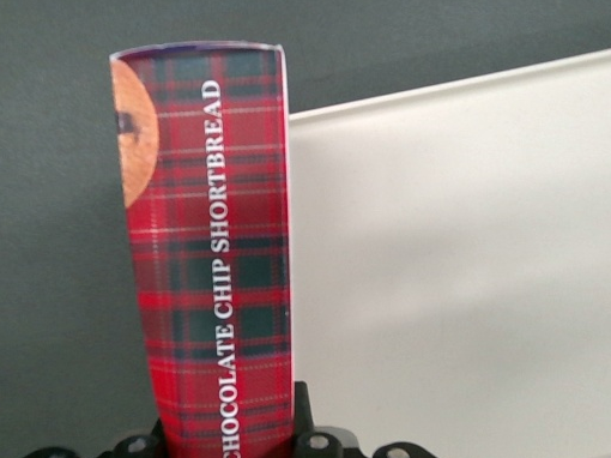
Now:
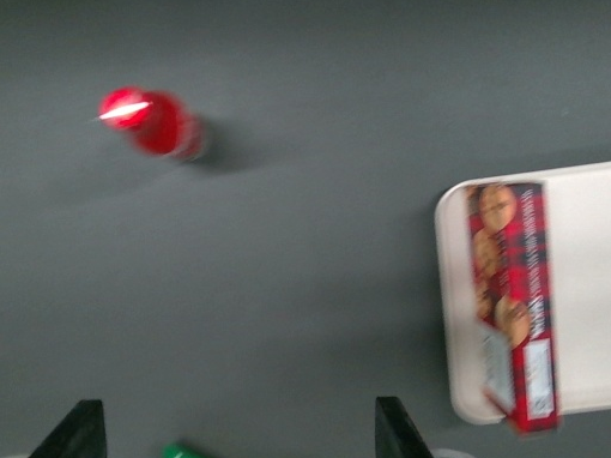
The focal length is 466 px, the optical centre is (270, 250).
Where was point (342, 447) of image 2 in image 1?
out of view
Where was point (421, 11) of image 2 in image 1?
out of view
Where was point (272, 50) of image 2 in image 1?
out of view
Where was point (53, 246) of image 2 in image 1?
out of view
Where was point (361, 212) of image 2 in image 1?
[44, 192]
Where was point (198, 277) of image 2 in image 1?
out of view
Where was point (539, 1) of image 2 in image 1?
out of view
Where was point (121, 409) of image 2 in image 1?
out of view
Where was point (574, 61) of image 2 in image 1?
out of view
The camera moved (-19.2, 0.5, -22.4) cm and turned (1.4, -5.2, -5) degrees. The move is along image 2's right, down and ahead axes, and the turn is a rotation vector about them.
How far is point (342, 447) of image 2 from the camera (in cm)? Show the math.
Same point in image 1: out of view, so can't triangulate
Depth by eye ≈ 51.9 cm
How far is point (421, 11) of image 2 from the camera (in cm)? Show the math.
Same point in image 1: out of view, so can't triangulate
Depth by eye ≈ 46.2 cm
